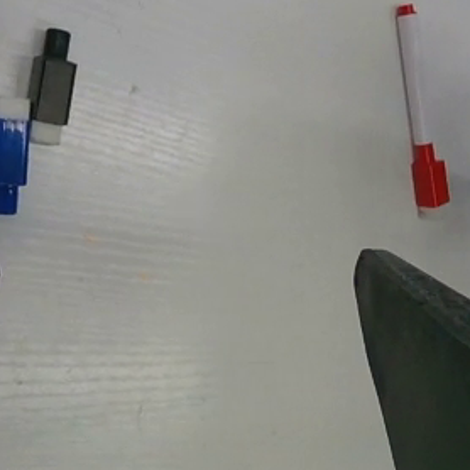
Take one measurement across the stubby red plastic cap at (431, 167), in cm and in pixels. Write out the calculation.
Actual size ≈ 3.3 cm
Endpoints: (431, 144), (431, 208)
Size in pixels = 208 - 144 = 64 px
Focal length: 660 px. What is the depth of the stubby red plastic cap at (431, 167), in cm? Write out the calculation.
Depth = focal length * actual size / size in pixels = 660 * 3.3 / 64 = 34.0 cm
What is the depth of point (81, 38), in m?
0.245
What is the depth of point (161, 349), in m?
0.275
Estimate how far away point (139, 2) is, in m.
0.256
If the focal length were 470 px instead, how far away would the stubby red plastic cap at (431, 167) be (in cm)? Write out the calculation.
Depth = focal length * actual size / size in pixels = 470 * 3.3 / 64 = 24.2 cm
